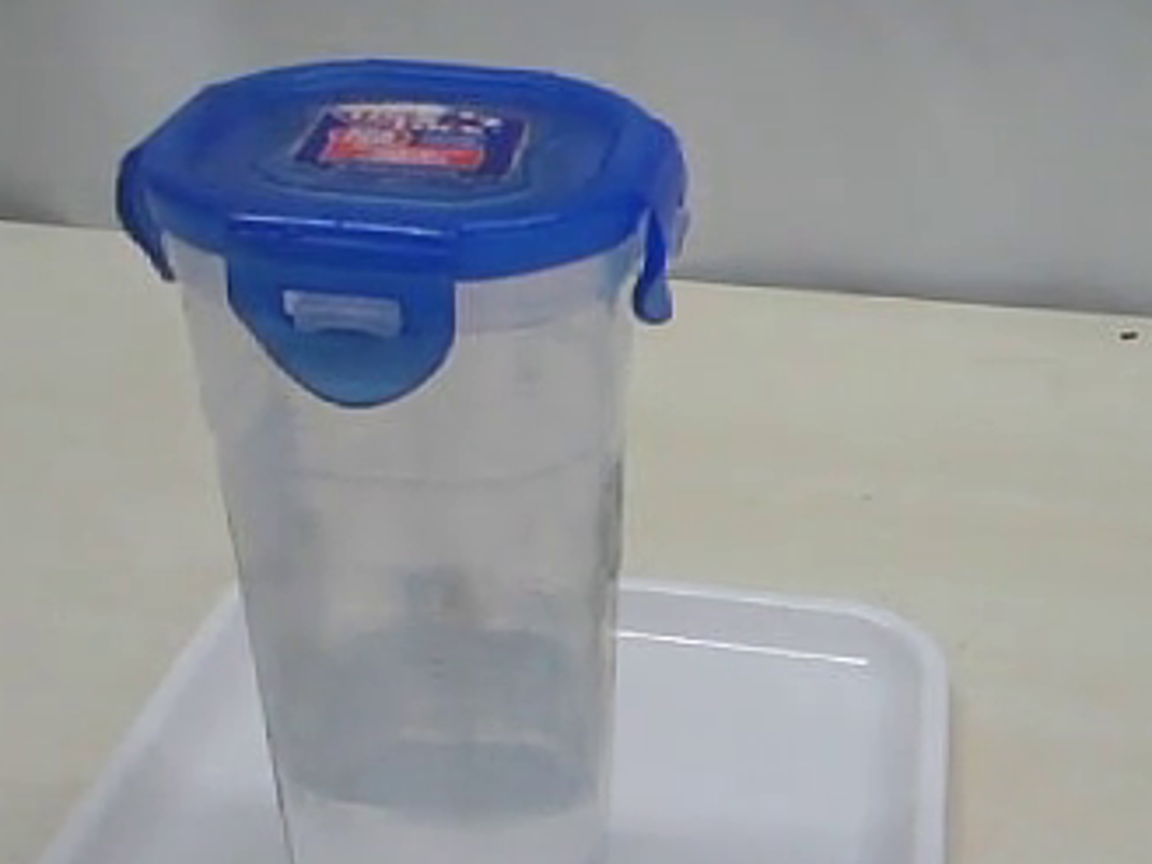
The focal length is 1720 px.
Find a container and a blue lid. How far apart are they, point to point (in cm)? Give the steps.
Container: pixel (418, 253), depth ≈ 25.6 cm
Blue lid: pixel (376, 176), depth ≈ 27.2 cm
Difference in the image plane ≈ 1.8 cm
Depth difference = 27.2 - 25.6 = 1.6 cm
Distance = √(difference in the image plane² + depth difference²) = √(1.8² + 1.6²) = 2.4 cm
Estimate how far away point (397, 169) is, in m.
0.276
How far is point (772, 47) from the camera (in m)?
0.667
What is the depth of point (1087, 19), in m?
0.649
